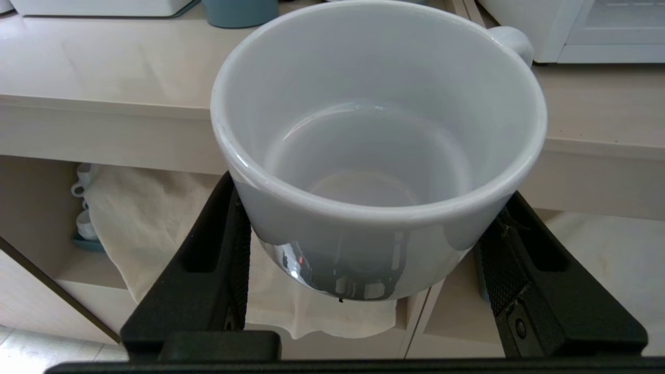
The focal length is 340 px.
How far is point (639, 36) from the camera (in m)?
0.357
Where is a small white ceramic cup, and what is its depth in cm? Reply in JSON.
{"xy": [84, 170], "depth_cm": 75.0}
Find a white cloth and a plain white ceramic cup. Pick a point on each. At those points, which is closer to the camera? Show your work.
White cloth: at (146, 201), depth ≈ 70.0 cm
Plain white ceramic cup: at (84, 225), depth ≈ 77.4 cm
Depths: 70.0 < 77.4
Closer to the camera: white cloth
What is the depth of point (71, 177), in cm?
77.7
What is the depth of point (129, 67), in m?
0.417
